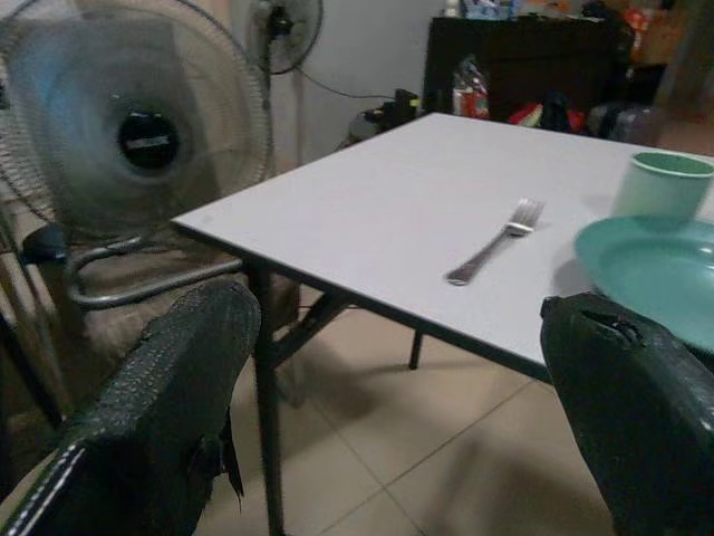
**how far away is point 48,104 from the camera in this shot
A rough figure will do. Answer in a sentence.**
The z-distance from the camera to point 48,104 is 0.68 meters.

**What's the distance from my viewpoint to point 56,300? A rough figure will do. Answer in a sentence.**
In camera coordinates, point 56,300 has a depth of 0.88 meters.

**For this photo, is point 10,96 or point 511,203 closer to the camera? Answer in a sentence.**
Out of point 10,96 and point 511,203, closest to the camera is point 511,203.

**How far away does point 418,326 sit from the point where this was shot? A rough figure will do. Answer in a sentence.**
Relative to the camera, point 418,326 sits at a depth of 0.36 meters.

